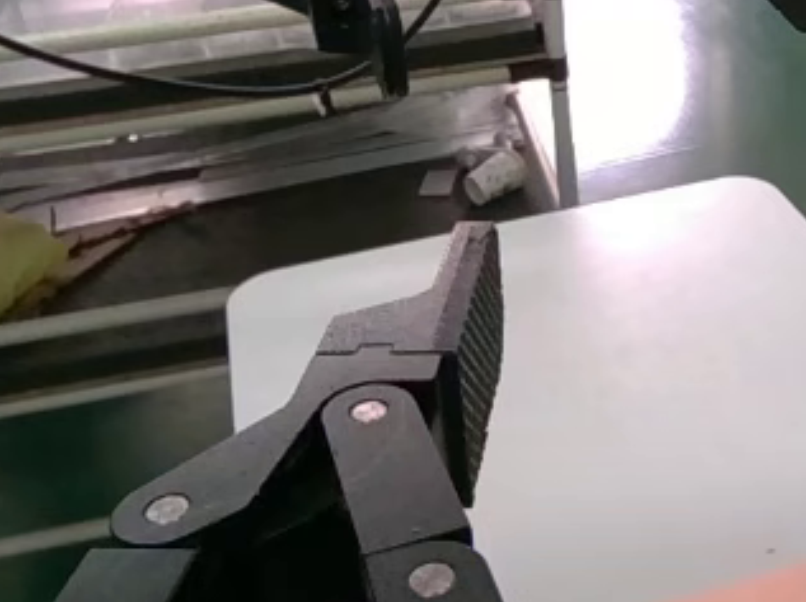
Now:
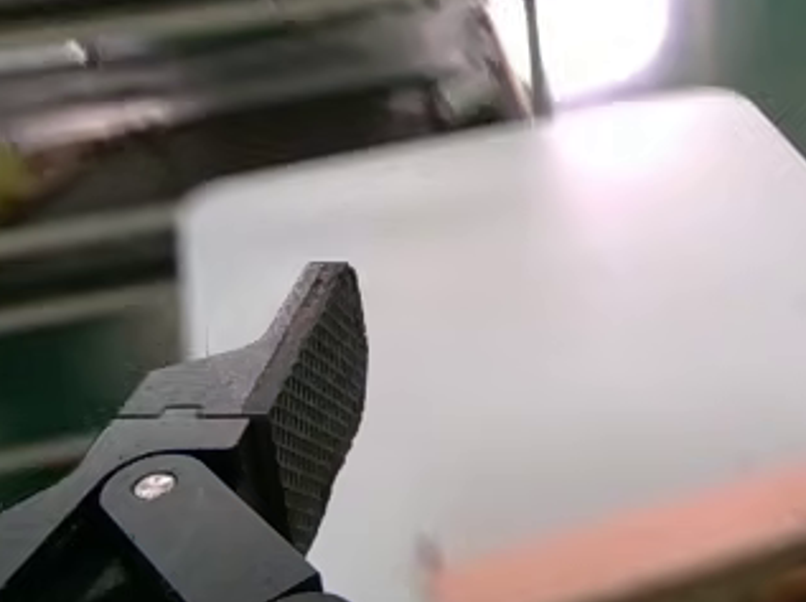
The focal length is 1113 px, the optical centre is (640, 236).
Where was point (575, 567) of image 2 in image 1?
out of view
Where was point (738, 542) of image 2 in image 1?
out of view
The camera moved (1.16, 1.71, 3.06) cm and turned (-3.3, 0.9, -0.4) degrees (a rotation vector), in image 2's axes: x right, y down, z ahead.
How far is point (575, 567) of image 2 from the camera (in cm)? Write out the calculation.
Same point in image 1: out of view, so can't triangulate
Estimated depth ≈ 36.0 cm
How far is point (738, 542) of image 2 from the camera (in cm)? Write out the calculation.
Same point in image 1: out of view, so can't triangulate
Estimated depth ≈ 36.9 cm
